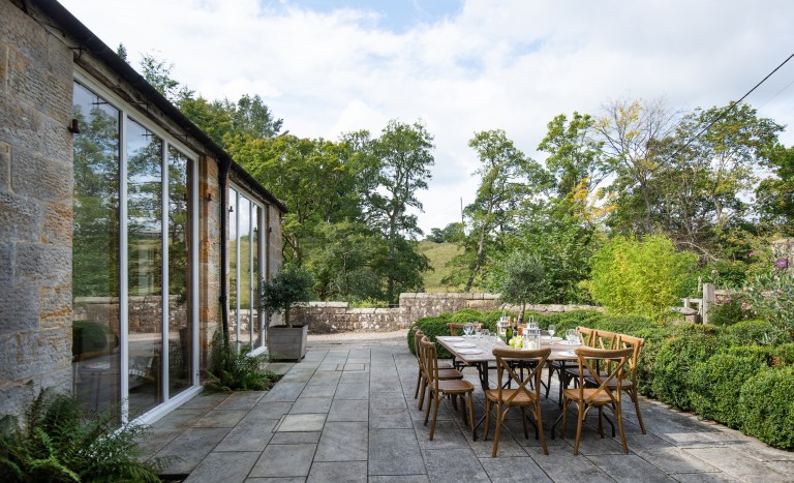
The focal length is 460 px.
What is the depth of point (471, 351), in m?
4.629
